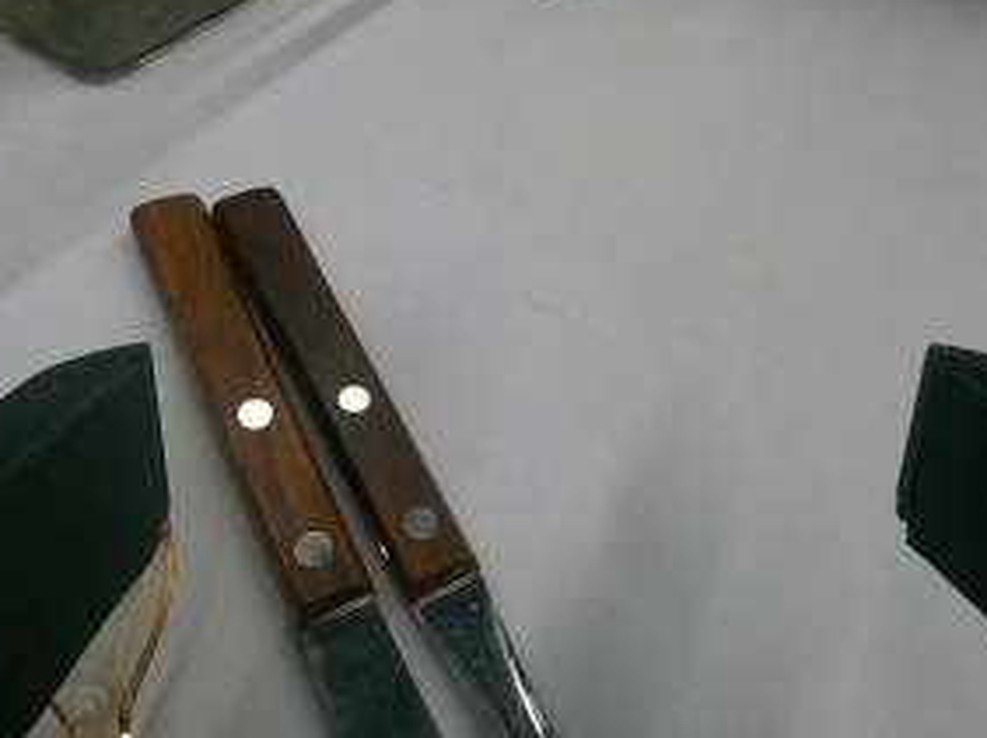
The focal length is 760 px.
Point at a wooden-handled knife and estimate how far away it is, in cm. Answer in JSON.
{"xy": [414, 522], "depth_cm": 12.7}
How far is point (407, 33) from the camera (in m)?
0.239
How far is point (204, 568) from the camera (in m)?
0.128
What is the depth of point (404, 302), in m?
0.170
